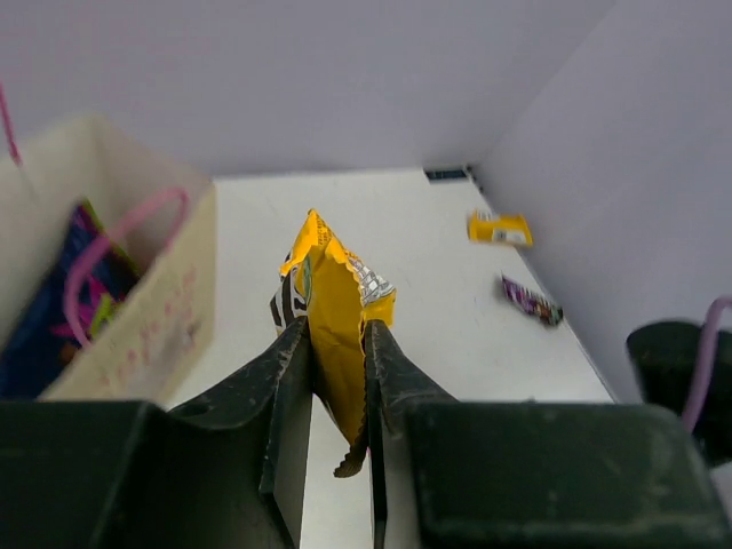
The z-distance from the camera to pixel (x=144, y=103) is 53.5 cm.
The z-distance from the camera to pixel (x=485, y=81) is 74.5 cm.
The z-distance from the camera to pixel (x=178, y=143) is 60.9 cm.
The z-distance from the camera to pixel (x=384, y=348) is 11.2 cm.
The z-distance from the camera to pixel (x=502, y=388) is 68.1 cm.
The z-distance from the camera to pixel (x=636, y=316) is 75.8 cm.
